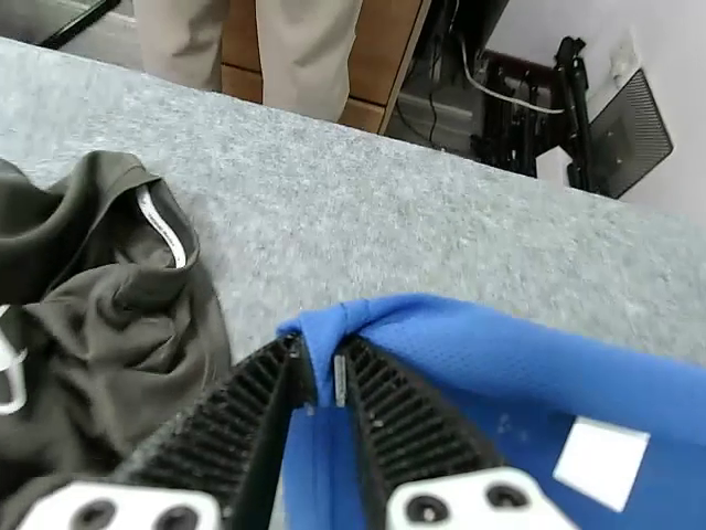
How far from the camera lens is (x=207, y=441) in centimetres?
8.8

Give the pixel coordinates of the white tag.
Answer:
[600,465]

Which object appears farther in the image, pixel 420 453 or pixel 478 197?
pixel 478 197

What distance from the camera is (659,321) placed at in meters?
0.35

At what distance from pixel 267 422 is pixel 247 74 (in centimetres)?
96.5

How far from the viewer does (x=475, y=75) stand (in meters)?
1.48

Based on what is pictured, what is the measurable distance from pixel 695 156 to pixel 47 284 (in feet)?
3.08

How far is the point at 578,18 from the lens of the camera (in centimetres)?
124.0

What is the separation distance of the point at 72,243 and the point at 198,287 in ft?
0.26

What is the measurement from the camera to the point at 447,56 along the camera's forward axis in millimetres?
1525

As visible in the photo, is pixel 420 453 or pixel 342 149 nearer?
pixel 420 453

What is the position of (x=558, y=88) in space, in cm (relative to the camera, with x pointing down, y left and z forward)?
(-44.4, -57.1, 131.1)

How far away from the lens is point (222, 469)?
0.08 metres

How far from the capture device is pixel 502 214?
38.1 centimetres

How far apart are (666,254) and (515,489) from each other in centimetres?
37.6

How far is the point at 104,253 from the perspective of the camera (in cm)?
32.2

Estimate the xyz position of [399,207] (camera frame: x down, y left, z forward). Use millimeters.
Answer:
(-39, -45, 373)

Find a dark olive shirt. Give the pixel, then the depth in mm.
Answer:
(98, 288), 270 mm

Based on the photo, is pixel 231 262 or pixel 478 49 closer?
pixel 231 262
